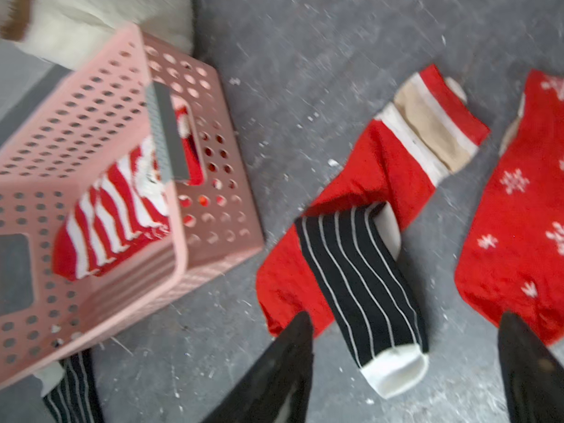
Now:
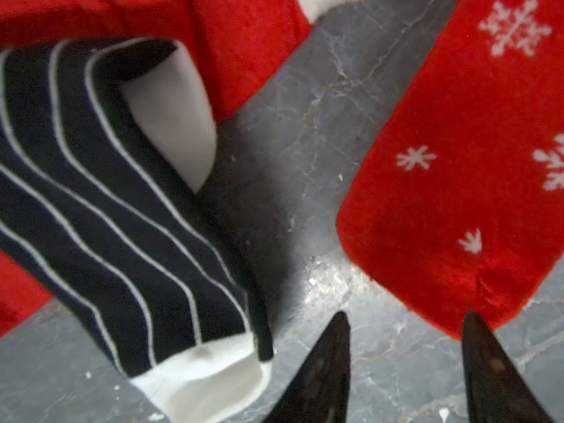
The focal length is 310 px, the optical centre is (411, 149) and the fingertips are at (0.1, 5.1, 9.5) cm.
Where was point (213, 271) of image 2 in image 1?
[401, 304]
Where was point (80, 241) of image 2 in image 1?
[349, 288]
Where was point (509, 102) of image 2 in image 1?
[523, 212]
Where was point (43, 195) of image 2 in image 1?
[340, 266]
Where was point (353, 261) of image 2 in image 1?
[465, 301]
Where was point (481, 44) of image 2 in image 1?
[502, 189]
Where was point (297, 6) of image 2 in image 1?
[429, 180]
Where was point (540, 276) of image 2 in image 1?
out of view
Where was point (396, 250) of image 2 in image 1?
[487, 294]
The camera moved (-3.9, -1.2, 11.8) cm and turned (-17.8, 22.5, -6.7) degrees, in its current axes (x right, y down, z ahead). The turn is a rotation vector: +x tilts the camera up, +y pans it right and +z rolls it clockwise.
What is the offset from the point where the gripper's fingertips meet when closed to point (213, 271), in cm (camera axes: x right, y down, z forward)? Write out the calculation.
Match in image 1: (401, 304)
Lens distortion: small, but non-square pixels can throw off triangulation
Depth: about 10.1 cm
Right of the camera: about -6.4 cm
Down from the camera: about 3.7 cm
From the fingertips = (right, down, depth) - fingertips = (-6.4, 3.7, 10.1) - (0.1, 5.1, 9.5) = (-6.5, -1.4, 0.6) cm
If I closed now, would that point be between the fingertips? no
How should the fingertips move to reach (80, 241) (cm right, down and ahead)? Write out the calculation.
Match in image 1: (349, 288)
Lens distortion: small
Without the rotation = (349, 288) rotated by (17.8, -22.5, 6.7) degrees = (203, 181)
Disparity in x = 203 - 80 = 123 px
Pixels from centre = 203 - 411 = -208 px
Depth = (focal length * move right - pixels from centre * move ahead) / disparity = (310 * (-3.9) - (-208) * 11.8) / 123 = (-1209 - (-2454.4)) / 123 = 1245.4 / 123 = 10.1 cm
Right of the camera: about -10.8 cm
Down from the camera: about 2.8 cm
From the fingertips = (right, down, depth) - fingertips = (-10.8, 2.8, 10.1) - (0.1, 5.1, 9.5) = (-10.9, -2.3, 0.6) cm
If I closed now, would that point be between the fingertips? no
